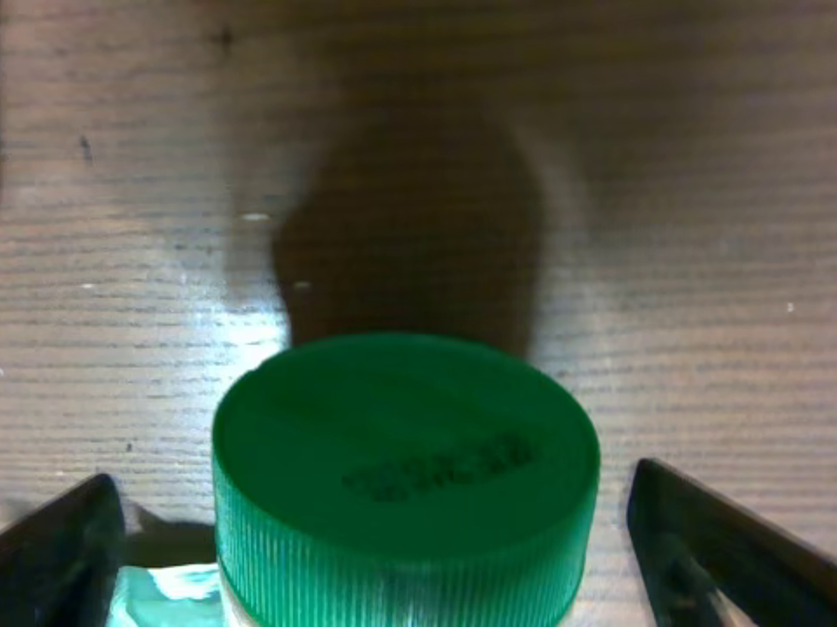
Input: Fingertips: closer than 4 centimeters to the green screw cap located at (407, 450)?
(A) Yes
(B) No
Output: A
